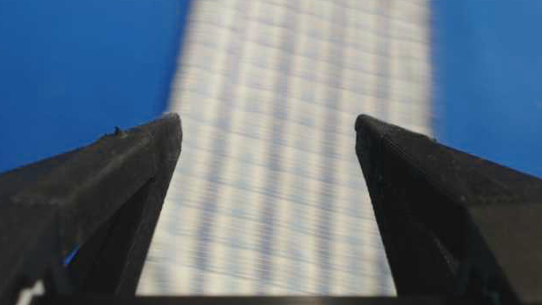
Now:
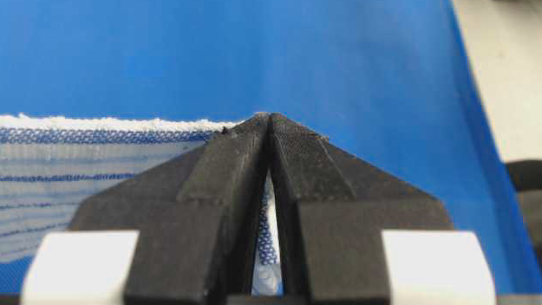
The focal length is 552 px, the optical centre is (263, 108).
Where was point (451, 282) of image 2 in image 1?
moved
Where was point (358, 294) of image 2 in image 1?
on the gripper
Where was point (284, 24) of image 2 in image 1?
out of view
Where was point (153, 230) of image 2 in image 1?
on the gripper
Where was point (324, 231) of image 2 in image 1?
on the gripper
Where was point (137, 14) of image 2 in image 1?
out of view
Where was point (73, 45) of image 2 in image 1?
out of view
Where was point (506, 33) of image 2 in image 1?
out of view
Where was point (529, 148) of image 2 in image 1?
out of view
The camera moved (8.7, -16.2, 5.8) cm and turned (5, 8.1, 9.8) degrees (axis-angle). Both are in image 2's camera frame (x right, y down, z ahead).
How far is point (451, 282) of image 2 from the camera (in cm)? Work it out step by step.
Match in image 1: it moved, so can't triangulate
Estimated depth ~ 7.4 cm
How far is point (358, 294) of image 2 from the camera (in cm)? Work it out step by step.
Match in image 1: it moves with the camera, so can't triangulate
Estimated depth ~ 7.7 cm
